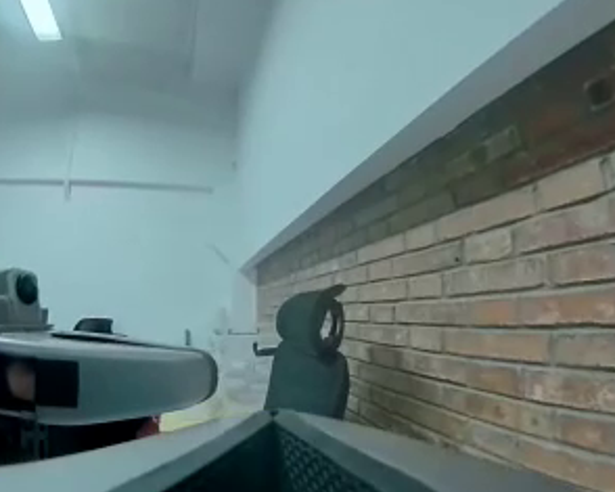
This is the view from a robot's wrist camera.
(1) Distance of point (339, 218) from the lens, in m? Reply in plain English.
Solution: Roughly 1.126m from the viewpoint.
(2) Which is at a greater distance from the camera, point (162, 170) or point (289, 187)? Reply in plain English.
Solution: Point (162, 170) is deeper.
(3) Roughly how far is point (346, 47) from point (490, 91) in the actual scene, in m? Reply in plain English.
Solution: My estimate is 0.472m.
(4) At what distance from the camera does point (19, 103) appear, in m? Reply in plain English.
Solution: 2.021m or so.
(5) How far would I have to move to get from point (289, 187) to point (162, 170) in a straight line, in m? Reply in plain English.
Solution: Roughly 1.677m.
